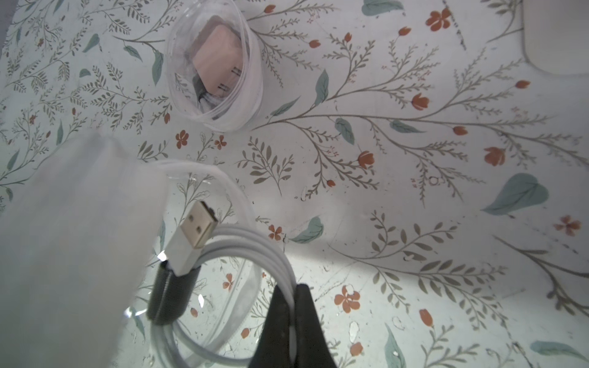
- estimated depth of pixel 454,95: 14.4 cm
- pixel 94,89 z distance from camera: 25.6 cm
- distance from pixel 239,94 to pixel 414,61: 13.4 cm
